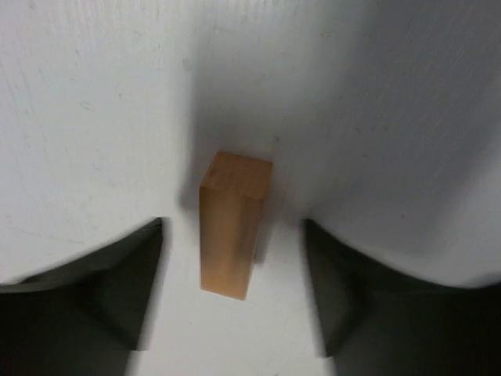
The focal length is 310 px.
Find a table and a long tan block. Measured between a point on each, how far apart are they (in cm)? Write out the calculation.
Table: at (94, 94), depth ≈ 13.2 cm
Long tan block: at (233, 235), depth ≈ 13.1 cm
Difference in the image plane ≈ 8.5 cm
Depth difference = 13.2 − 13.1 = 0.1 cm
Total distance = √(difference in the image plane² + depth difference²) = √(8.5² + 0.1²) = 8.5 cm
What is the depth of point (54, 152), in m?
0.162
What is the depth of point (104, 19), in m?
0.110
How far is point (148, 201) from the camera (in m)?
0.169
